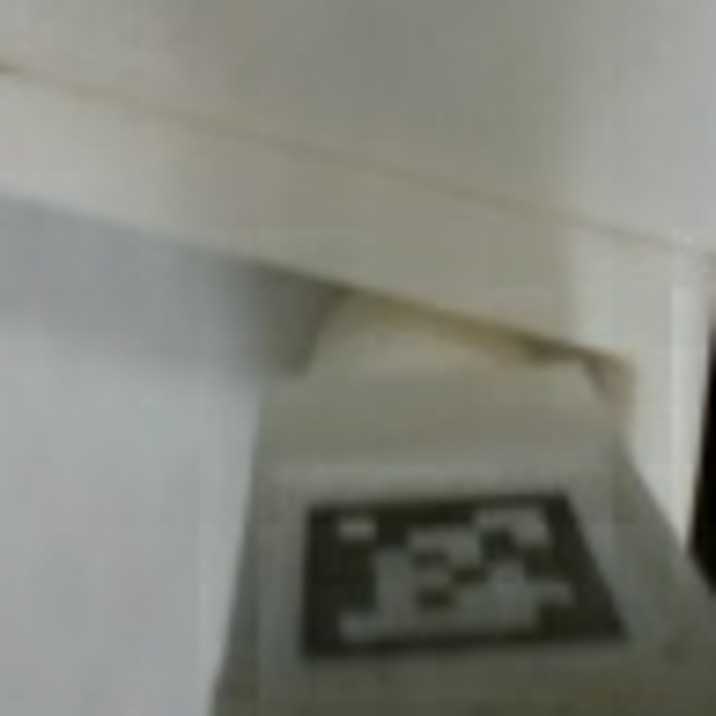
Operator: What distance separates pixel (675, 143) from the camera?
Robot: 10.9 centimeters
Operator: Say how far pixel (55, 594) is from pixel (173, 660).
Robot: 1.6 centimeters
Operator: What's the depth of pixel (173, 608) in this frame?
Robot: 14.7 centimeters
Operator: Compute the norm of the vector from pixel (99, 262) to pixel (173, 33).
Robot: 3.5 centimeters
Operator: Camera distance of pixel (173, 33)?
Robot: 11.2 centimeters
